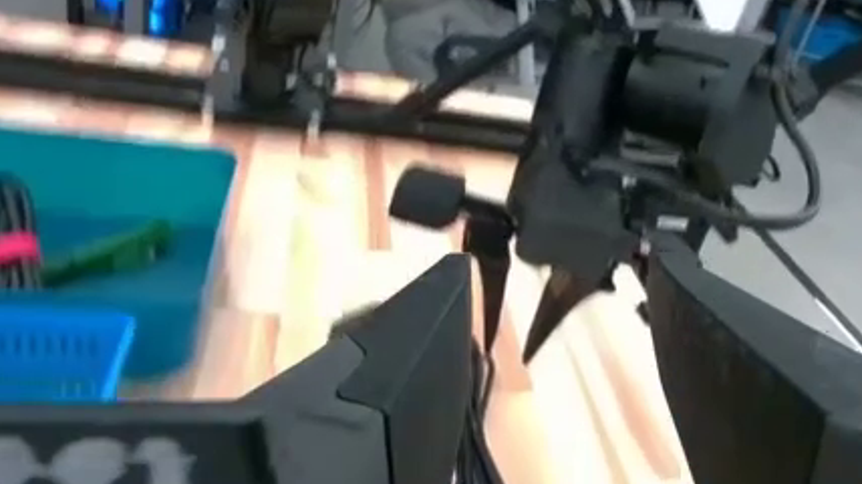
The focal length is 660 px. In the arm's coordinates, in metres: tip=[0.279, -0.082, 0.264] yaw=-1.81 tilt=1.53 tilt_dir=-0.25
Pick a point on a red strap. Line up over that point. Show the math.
Red strap: pixel (13, 247)
Going straight down, the gripper lands: below the image
Offset right in the image ≈ -0.271 m
Offset up in the image ≈ 0.255 m
Image right, in the arm's axes = (cos(yaw), sin(yaw)) = (cos(-1.81), sin(-1.81)) = (-0.237, -0.972)
Image up, in the arm's axes = (-sin(yaw), cos(yaw)) = (0.972, -0.237)
Move = offset right · image right + offset up · image up = -0.271 · (-0.237, -0.972) + 0.255 · (0.972, -0.237) = (0.312, 0.203) m
New position = tip + move = (0.279, -0.082) + (0.312, 0.203) = (0.591, 0.121) m
Distance to move = √(0.312² + 0.203²) = 0.372 m
Lined up before the move (within 0.02 m)? 0.372 ≥ 0.02, so no
